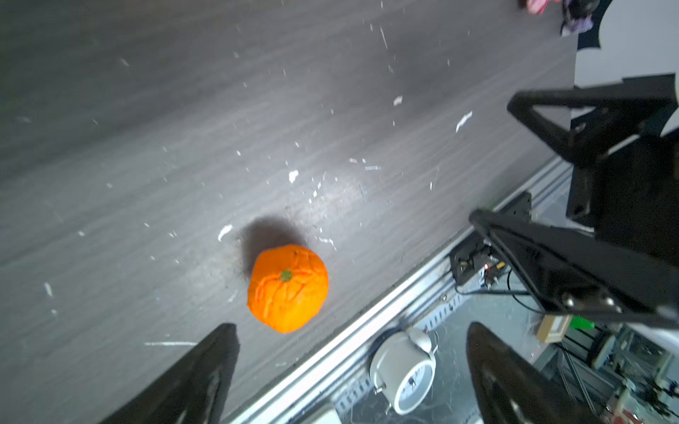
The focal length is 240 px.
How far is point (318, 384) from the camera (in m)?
0.301
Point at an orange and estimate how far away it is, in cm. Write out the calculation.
Position in the image: (288, 281)
Edges: (250, 280), (325, 297)
Size in the image = sqrt((325 - 250)**2 + (297 - 280)**2) = 77 px
Actual size ~ 6.0 cm
Depth = focal length * actual size / size in the image = 240 * 6.0 / 77 = 18.7 cm
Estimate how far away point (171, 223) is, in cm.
18.4
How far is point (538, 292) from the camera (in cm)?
14.0
